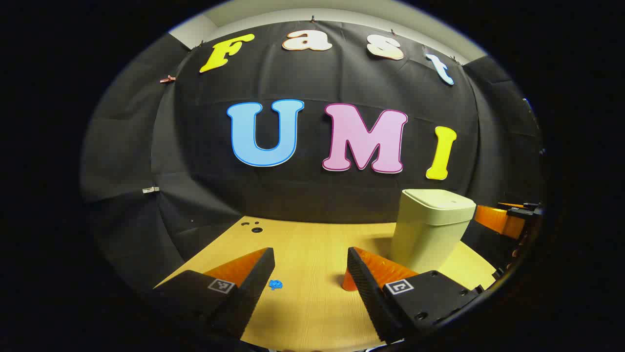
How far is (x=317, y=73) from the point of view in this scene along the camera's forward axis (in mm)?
519

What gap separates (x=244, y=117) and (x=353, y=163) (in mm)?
516

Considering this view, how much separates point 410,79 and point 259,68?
71.9 cm

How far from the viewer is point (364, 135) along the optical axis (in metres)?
0.593

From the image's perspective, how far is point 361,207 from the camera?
70.2 cm

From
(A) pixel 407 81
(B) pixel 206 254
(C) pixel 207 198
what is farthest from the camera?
(C) pixel 207 198

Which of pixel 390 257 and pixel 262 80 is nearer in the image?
pixel 390 257

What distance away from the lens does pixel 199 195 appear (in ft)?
2.236

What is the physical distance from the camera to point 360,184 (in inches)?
25.98

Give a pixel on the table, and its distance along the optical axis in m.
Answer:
(312,244), 0.603 m

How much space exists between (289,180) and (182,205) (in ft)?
1.997

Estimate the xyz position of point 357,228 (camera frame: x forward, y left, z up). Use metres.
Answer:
(0.741, -0.234, -0.268)

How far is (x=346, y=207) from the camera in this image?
2.332 feet

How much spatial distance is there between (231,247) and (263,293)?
286 mm

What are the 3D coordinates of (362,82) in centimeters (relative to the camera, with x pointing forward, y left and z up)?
(52.4, -21.9, 48.3)

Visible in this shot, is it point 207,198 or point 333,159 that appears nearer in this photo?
point 333,159

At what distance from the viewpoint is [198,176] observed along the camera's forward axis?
0.658 m

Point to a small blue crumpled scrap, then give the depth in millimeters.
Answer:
(276,284), 360 millimeters

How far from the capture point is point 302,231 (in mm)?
701
